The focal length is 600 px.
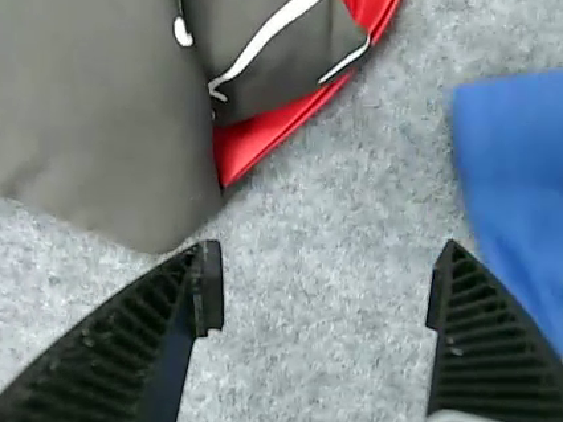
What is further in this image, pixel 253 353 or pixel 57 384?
pixel 253 353

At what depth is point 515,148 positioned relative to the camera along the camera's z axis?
8.31 inches

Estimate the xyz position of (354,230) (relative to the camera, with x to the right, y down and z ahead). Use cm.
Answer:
(2.6, 0.7, 22.0)

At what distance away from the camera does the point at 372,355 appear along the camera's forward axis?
9.09 inches

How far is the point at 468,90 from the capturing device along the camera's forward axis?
20.7cm

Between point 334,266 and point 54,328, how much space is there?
0.351 ft

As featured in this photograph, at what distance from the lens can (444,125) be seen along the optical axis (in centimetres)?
21.0

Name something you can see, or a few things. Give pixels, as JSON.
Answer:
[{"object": "folded grey-and-red shirts", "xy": [37, 23]}]

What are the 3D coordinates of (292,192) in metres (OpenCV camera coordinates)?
(0.004, -0.007, 0.216)

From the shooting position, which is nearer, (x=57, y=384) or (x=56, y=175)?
(x=57, y=384)

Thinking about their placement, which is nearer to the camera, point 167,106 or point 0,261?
point 167,106

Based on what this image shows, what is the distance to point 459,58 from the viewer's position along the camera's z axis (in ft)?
0.670

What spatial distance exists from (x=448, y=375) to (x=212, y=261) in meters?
0.054

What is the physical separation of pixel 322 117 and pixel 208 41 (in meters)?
0.054

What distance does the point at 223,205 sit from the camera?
216 millimetres

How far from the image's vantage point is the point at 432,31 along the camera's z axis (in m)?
0.202

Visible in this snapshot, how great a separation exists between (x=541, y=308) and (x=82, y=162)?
167 mm

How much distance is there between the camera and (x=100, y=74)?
6.44 inches
